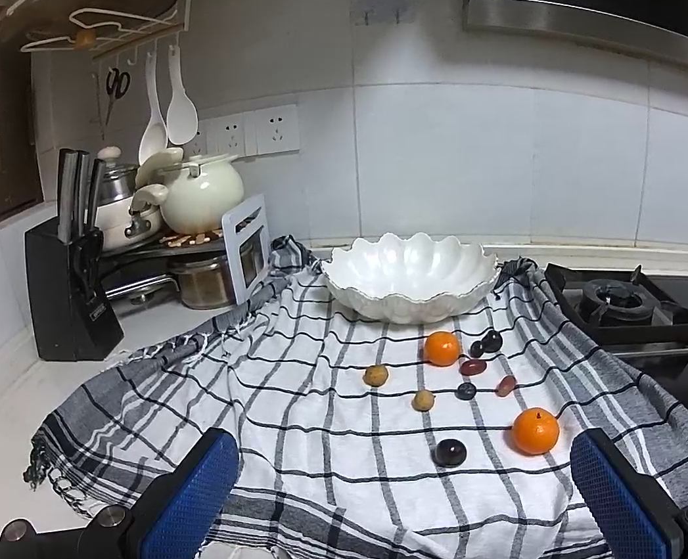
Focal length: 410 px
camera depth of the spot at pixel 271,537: 27.8 cm
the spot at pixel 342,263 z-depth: 69.6 cm
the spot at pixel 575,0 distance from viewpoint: 45.2 cm
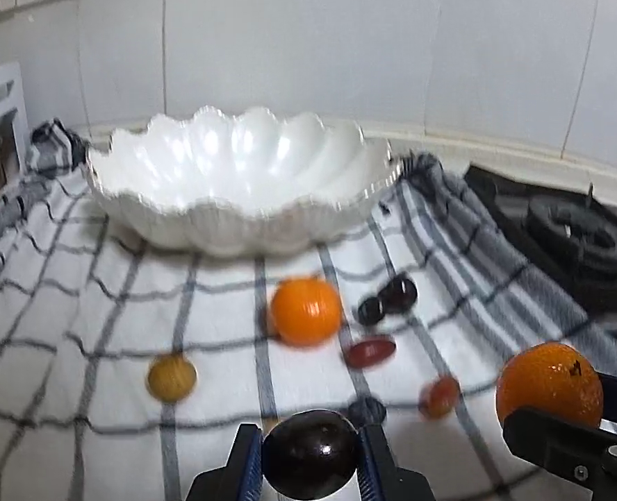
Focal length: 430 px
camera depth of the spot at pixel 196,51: 47.0 cm
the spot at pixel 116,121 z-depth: 49.7 cm
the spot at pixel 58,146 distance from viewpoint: 44.5 cm
